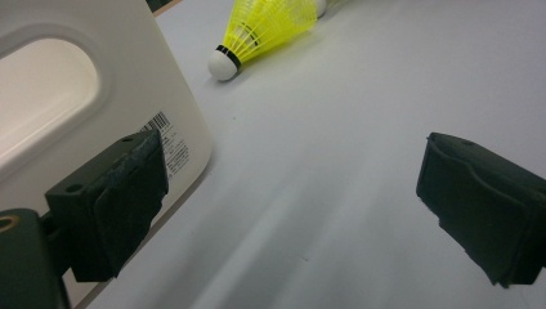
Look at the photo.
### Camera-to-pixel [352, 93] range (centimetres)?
~20.7 cm

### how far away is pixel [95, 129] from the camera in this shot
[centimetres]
~11.3 cm

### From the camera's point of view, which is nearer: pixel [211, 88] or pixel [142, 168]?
pixel [142, 168]

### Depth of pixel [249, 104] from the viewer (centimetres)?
~22.8 cm

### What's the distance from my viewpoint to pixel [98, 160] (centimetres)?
~7.7 cm

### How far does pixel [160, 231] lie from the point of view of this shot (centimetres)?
~16.6 cm

